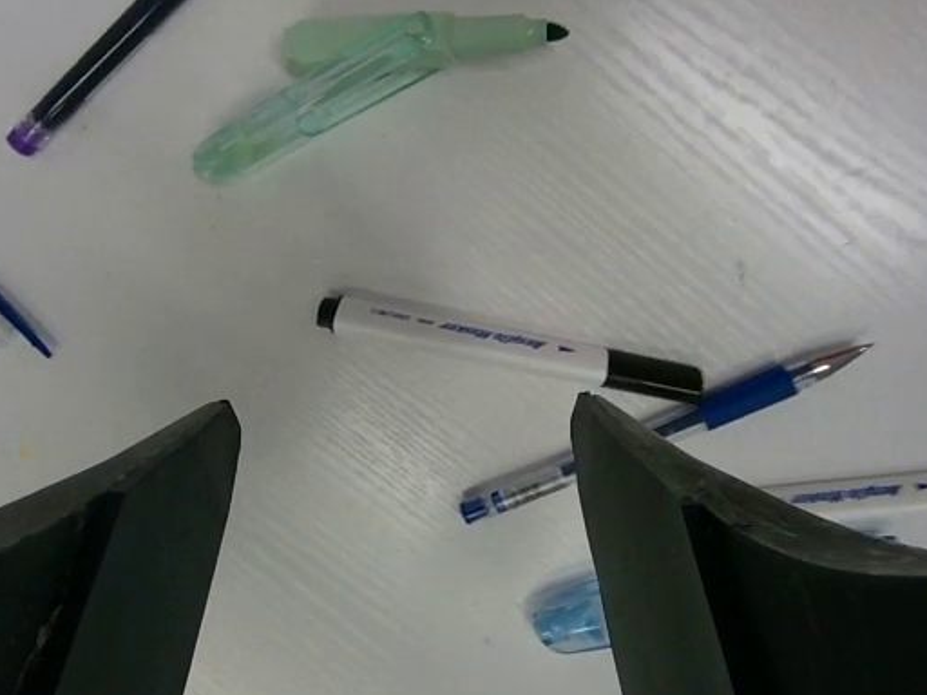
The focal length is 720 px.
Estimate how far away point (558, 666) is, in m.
0.255
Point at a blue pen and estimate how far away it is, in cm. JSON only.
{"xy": [774, 386], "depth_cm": 21.5}
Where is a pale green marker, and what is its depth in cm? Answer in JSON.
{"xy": [468, 38], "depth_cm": 20.0}
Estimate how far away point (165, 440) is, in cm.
11.8
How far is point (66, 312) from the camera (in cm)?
24.7
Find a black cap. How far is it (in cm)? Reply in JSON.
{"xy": [632, 373], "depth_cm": 22.2}
